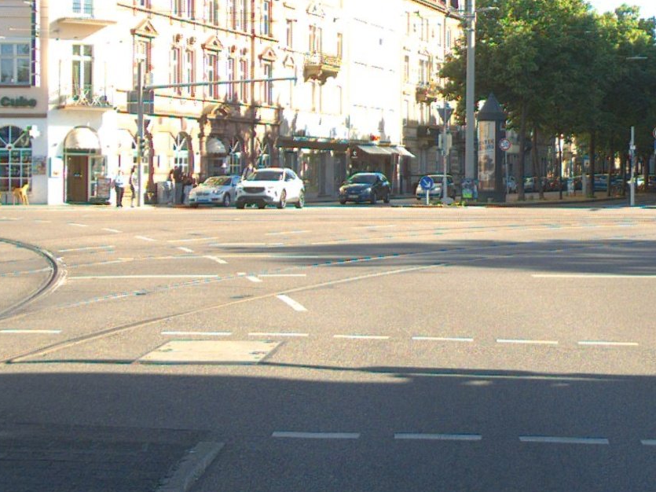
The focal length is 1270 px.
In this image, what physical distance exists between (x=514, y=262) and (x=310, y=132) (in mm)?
60823

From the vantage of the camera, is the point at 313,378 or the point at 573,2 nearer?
the point at 313,378

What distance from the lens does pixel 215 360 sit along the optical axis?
948cm

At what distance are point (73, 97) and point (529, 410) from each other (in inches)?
2095

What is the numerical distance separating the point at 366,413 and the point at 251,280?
7.97 m

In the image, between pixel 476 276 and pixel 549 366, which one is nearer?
pixel 549 366

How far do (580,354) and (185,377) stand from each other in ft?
10.7

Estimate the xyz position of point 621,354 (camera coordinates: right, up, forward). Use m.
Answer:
(2.34, -0.84, 10.04)

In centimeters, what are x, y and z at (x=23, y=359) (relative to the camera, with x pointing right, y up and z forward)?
(-220, -78, 967)

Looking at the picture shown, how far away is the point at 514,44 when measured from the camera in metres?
65.3

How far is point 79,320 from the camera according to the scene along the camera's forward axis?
469 inches

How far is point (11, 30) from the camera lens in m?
58.8

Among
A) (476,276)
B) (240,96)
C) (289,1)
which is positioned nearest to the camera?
(476,276)

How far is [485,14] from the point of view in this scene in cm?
6840

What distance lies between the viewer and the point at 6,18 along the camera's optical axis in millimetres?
58801

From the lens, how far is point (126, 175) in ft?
188

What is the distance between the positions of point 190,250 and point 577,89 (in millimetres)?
49757

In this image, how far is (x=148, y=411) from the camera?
766 centimetres

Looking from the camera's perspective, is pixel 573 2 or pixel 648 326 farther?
pixel 573 2

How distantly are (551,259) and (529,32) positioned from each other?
49619mm

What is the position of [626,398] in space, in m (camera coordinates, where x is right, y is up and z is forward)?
(1.94, -0.95, 8.18)

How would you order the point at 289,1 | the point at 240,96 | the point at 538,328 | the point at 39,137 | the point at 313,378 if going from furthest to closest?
the point at 289,1 > the point at 240,96 > the point at 39,137 > the point at 538,328 > the point at 313,378

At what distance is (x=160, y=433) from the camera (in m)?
7.10
